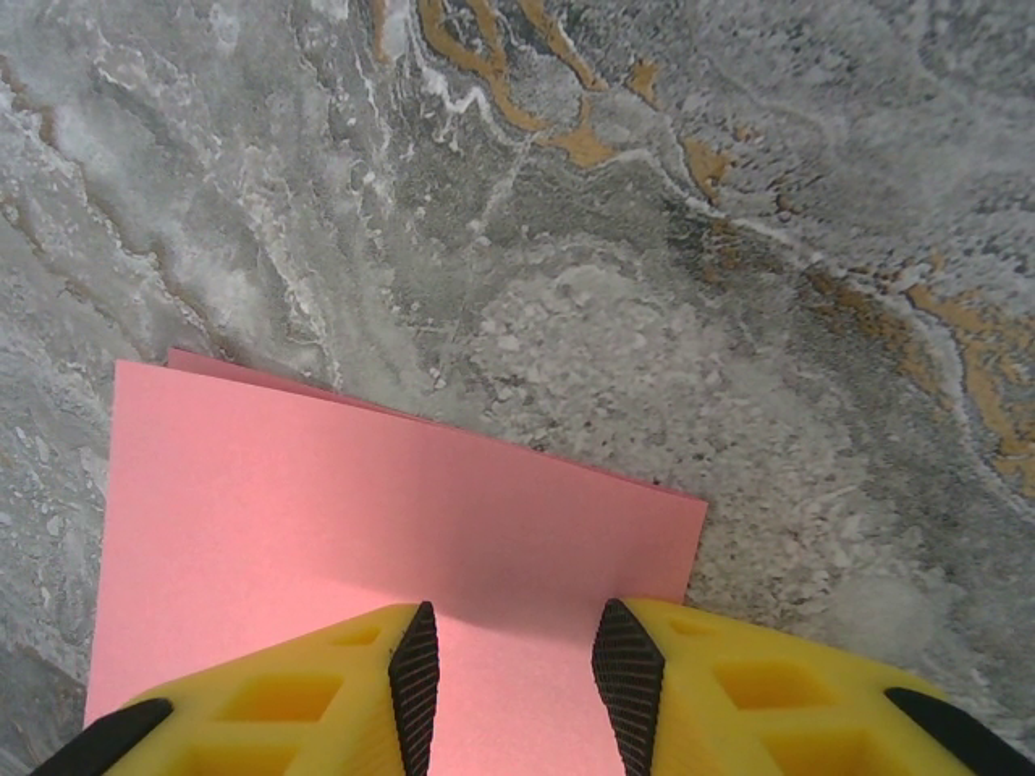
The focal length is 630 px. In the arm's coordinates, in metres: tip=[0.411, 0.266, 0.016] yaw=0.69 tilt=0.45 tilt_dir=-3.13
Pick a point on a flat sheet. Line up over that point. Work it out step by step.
Flat sheet: pixel (342, 487)
Spot straight below the gripper: (536, 612)
Gap right in the picture ≈ -0.032 m
Gap up in the picture ≈ 0.018 m
Picture right, in the arm's axes = (cos(yaw), sin(yaw)) = (cos(0.69), sin(0.69)) = (0.771, 0.637)
Picture up, in the arm's axes = (-sin(yaw), cos(yaw)) = (-0.637, 0.771)
Move = gap right * picture right + gap up * picture up = -0.032 * (0.771, 0.637) + 0.018 * (-0.637, 0.771) = (-0.036, -0.007) m
Target = tip + move = (0.411, 0.266) + (-0.036, -0.007) = (0.375, 0.259) m
Distance to move = sqrt((-0.036)^2 + (-0.007)^2) = 0.037 m
Lined up already (within 0.02 m)? 0.037 >= 0.02, so no
